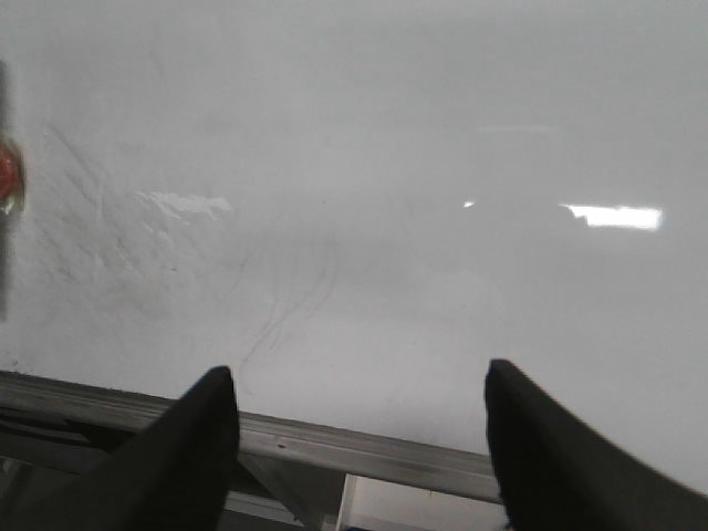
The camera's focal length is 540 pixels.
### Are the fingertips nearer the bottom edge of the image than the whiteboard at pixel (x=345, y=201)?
yes

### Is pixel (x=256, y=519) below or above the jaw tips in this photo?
below

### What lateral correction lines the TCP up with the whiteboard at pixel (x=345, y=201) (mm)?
4 to the left

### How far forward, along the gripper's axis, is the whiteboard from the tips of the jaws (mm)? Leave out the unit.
132

